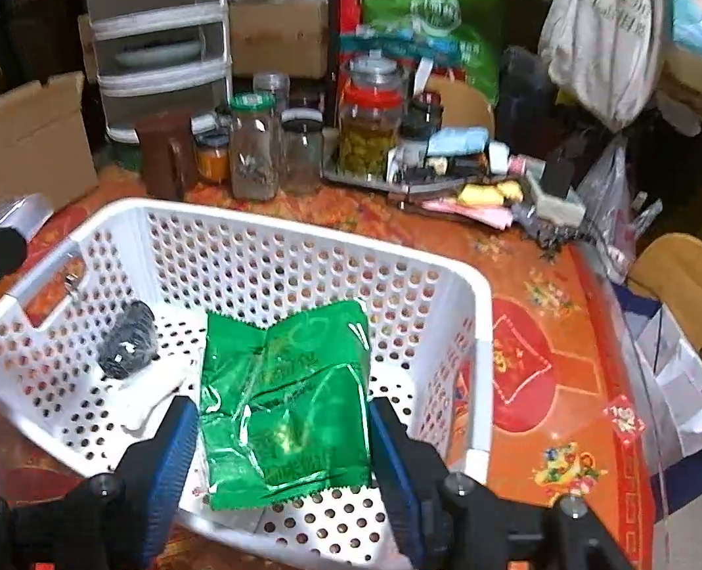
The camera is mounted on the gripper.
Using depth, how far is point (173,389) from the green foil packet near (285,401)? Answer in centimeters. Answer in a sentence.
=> The Euclidean distance from point (173,389) to the green foil packet near (285,401) measures 22.7 centimeters.
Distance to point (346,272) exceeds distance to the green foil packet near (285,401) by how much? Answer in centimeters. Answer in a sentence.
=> Subtracting the depth of the green foil packet near (285,401) from that of point (346,272) gives 18.5 centimeters.
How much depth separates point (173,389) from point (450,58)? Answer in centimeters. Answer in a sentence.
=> Compared with point (173,389), point (450,58) is farther from the lens by 58.8 centimeters.
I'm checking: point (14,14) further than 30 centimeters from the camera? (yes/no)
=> yes
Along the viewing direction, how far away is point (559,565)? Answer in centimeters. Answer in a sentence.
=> The depth at point (559,565) is 5.4 centimeters.
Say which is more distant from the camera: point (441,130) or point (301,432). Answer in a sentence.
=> Depth comparison of point (441,130) and point (301,432): the farther is point (441,130).
